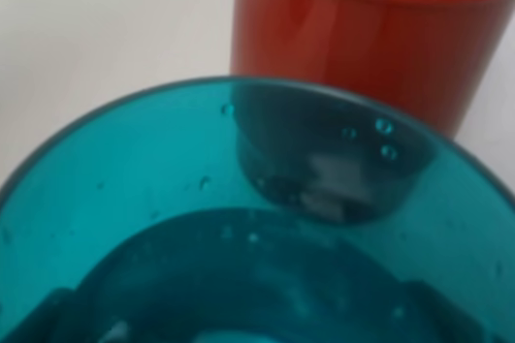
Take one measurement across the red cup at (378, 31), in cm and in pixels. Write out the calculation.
True size ≈ 7.2 cm
Edge pixels: (233, 31), (502, 31)
Apparent size = 502 − 233 = 269 px
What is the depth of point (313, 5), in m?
0.141
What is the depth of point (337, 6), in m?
0.138
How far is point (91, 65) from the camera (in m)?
0.250
